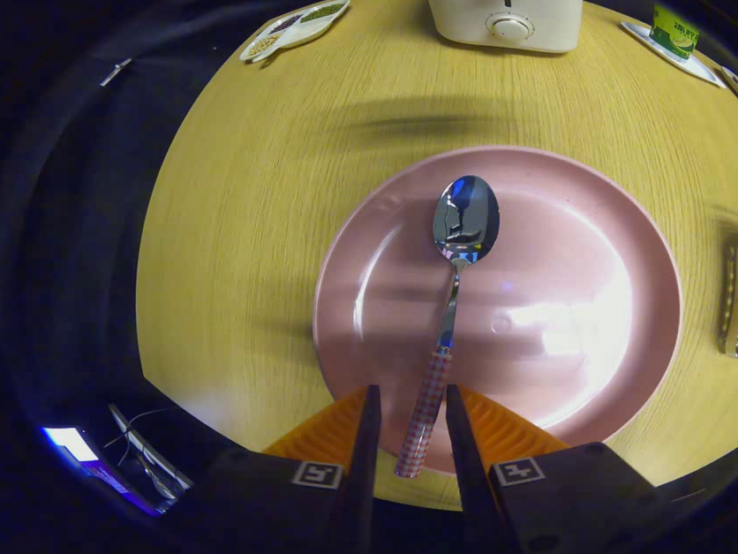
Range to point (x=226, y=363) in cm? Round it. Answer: 24 cm
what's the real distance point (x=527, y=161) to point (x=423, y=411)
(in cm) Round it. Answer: 17 cm
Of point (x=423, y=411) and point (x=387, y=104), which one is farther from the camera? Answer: point (x=387, y=104)
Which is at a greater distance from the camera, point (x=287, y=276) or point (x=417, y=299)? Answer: point (x=287, y=276)
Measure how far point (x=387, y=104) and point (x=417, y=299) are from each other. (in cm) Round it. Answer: 17 cm
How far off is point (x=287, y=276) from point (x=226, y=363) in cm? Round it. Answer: 12 cm
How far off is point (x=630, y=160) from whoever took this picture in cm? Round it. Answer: 12 cm
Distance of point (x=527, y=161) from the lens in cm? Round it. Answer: 13 cm
